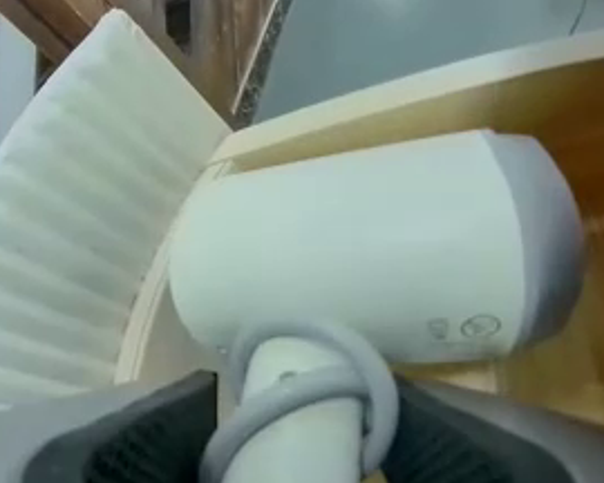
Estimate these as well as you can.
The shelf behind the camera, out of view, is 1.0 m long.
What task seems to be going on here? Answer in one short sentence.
The gripper seems to be picking up a hair dryer from a wooden box or drawer, or putting it in.
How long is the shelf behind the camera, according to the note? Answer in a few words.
1.0 m long
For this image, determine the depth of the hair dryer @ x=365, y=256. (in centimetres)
8.4 centimeters
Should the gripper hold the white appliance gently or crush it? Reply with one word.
Gently
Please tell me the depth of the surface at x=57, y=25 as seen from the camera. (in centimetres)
46.2 centimeters
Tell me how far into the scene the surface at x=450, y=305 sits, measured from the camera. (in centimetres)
8.1 centimeters
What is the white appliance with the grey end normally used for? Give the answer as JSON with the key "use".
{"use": "drying hair"}
